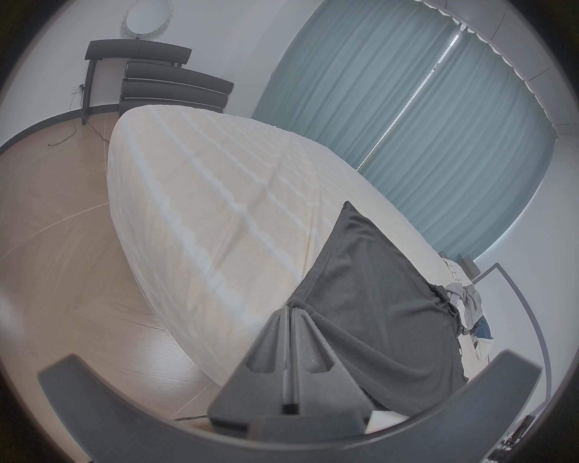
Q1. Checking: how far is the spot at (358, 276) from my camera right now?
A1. The spot at (358, 276) lies at roughly 8.2 in from the camera.

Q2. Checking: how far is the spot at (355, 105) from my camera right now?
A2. The spot at (355, 105) lies at roughly 49.8 in from the camera.

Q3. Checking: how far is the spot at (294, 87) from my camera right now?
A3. The spot at (294, 87) lies at roughly 58.6 in from the camera.

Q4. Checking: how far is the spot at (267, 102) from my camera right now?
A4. The spot at (267, 102) lies at roughly 68.8 in from the camera.

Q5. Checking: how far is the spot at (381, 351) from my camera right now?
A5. The spot at (381, 351) lies at roughly 5.4 in from the camera.

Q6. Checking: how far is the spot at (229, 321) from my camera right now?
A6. The spot at (229, 321) lies at roughly 4.6 in from the camera.

